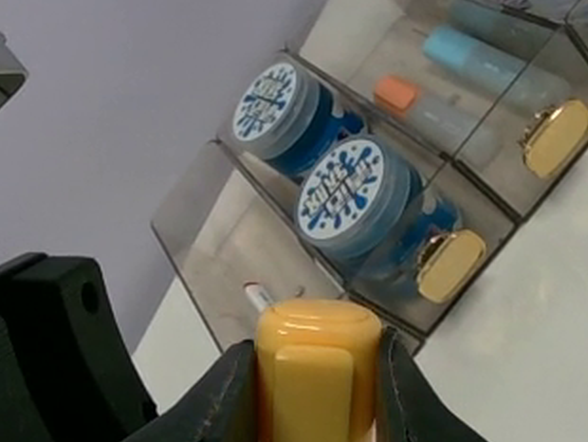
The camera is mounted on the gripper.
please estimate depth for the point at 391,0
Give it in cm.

55cm

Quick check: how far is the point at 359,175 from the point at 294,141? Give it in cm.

10cm

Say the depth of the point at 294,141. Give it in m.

0.47m

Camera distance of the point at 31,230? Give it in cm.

57cm

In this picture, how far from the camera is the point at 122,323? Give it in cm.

62cm

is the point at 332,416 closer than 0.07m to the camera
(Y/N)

N

